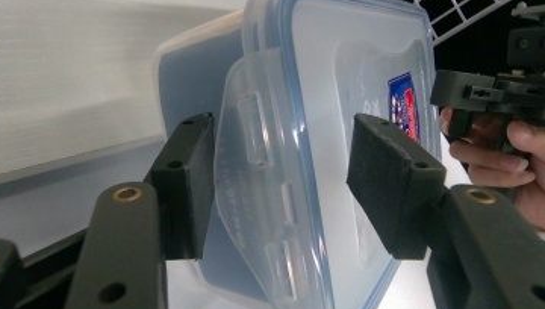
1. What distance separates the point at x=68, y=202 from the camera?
~123 mm
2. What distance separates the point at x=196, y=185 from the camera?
~81 mm
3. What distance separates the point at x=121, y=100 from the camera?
~155 mm
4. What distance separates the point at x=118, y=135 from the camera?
~148 mm
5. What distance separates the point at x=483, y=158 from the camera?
~276 mm
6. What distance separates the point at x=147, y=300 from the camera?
~46 mm
